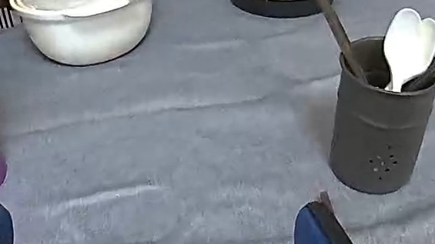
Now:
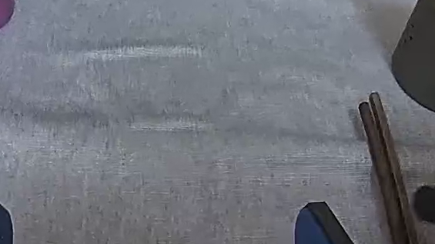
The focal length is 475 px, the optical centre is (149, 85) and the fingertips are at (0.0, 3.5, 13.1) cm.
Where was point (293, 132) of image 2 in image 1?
[237, 241]
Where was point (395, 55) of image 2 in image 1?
[332, 150]
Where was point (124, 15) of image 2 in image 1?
[96, 164]
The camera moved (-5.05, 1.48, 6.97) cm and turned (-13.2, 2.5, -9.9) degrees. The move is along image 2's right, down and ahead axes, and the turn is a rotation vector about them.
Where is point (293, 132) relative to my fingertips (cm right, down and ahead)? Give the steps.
Match in image 1: (237, 241)
Lens distortion: significant, but it mostly cancels in the depth
Corrected for the turn = (237, 241) rotated by (13.2, -2.5, 9.9) degrees = (195, 136)
Disparity in x = 195 - 293 = -98 px
Pixels from centre = 195 - 149 = 46 px
Depth = (focal length · move right - pixels from centre · move ahead) / disparity = (475 · (-5.05) - 46 · 6.97) / (-98) = (-2398.75 - 320.62) / (-98) = -2719.37 / (-98) = 27.7 cm
Right of the camera ≈ 8.7 cm
Down from the camera ≈ 2.9 cm
From the fingertips = (right, down, depth) - fingertips = (8.7, 2.9, 27.7) - (0.0, 3.5, 13.1) = (8.7, -0.6, 14.6) cm
Between the fingers? no
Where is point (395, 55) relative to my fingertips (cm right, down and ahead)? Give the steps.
Match in image 1: (332, 150)
Lens distortion: too large to triangulate
Depth ≈ 31.6 cm
Right of the camera ≈ 18.1 cm
Down from the camera ≈ -2.3 cm
From the fingertips = (right, down, depth) - fingertips = (18.1, -2.3, 31.6) - (0.0, 3.5, 13.1) = (18.1, -5.8, 18.5) cm
Between the fingers? no
